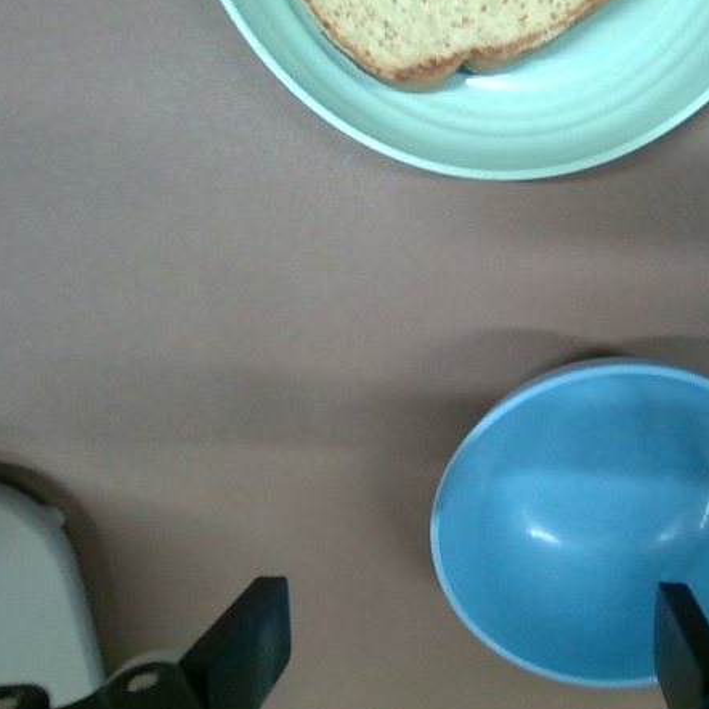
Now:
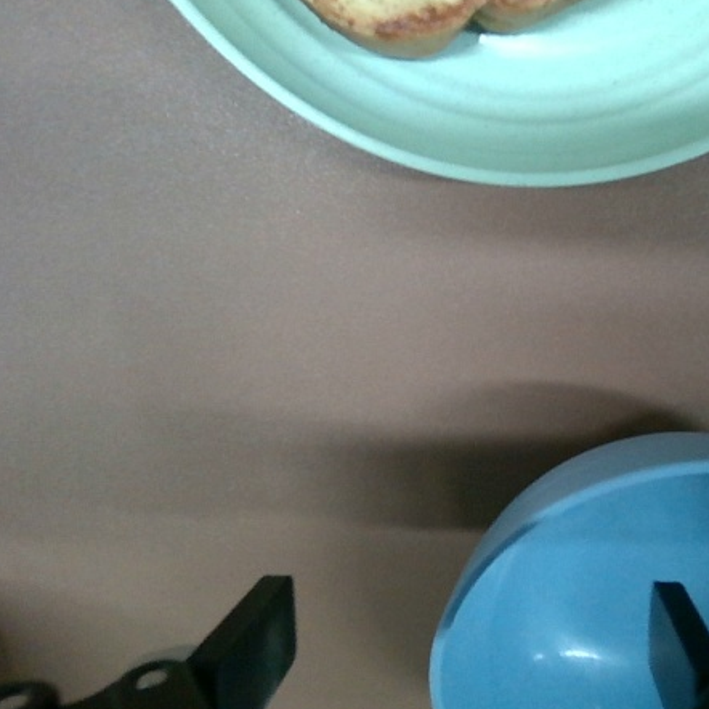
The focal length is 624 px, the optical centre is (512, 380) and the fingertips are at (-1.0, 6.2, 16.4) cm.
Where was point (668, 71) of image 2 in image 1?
[600, 99]
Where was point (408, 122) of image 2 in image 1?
[417, 136]
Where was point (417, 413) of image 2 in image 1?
[424, 354]
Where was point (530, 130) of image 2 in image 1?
[503, 141]
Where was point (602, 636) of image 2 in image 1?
[559, 525]
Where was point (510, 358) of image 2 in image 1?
[494, 309]
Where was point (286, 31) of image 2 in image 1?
[333, 74]
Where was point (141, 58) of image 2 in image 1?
[230, 92]
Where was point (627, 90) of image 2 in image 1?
[572, 113]
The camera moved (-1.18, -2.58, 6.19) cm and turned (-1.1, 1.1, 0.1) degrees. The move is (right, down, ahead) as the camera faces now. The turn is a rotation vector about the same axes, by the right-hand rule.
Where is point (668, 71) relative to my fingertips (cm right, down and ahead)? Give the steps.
In image 1: (600, 99)
Lens distortion: small
Corrected for the turn = (600, 99) rotated by (1.1, -1.1, -0.1) degrees = (588, 85)
Disparity in x = 588 - 668 = -80 px
Pixels from centre = 588 - 512 = 76 px
Depth = (focal length · move right - pixels from centre · move ahead) / disparity = (624 · (-1.18) - 76 · 6.19) / (-80) = (-736.32 - 470.44) / (-80) = -1206.76 / (-80) = 15.1 cm
Right of the camera = (x - centre x) · depth / focal length = (668 - 512) · 15.1 / 624 = 3.8 cm
Down from the camera = (y - centre y) · depth / focal length = (71 - 380) · 15.1 / 624 = -7.5 cm
Offset = (right, down, depth) - fingertips = (3.8, -7.5, 15.1) - (-1.0, 6.2, 16.4) = (4.8, -13.7, -1.3) cm
Between the fingers? no
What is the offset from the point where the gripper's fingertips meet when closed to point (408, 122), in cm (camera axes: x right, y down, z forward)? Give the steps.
In image 1: (417, 136)
Lens distortion: small
Corrected for the turn = (417, 136) rotated by (1.1, -1.1, -0.1) degrees = (403, 121)
Disparity in x = 403 - 408 = -5 px, too small to triangulate
Depth ≈ 14.8 cm
Right of the camera = (x - centre x) · depth / focal length = (408 - 512) · 14.8 / 624 = -2.5 cm
Down from the camera = (y - centre y) · depth / focal length = (122 - 380) · 14.8 / 624 = -6.1 cm
Offset = (right, down, depth) - fingertips = (-2.5, -6.1, 14.8) - (-1.0, 6.2, 16.4) = (-1.5, -12.3, -1.6) cm
Between the fingers? no
